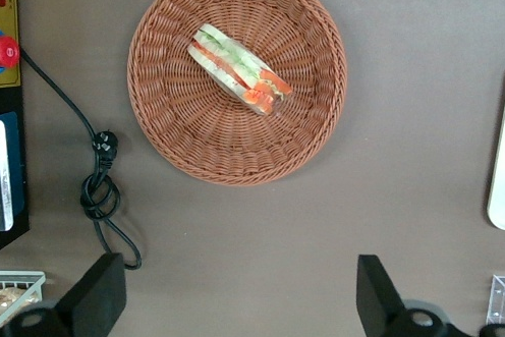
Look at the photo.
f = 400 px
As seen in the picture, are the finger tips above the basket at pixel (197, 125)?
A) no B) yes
A) no
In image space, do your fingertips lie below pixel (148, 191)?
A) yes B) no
A) yes
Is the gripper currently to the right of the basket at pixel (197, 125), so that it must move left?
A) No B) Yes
B) Yes
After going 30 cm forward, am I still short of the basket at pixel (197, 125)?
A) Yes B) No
A) Yes
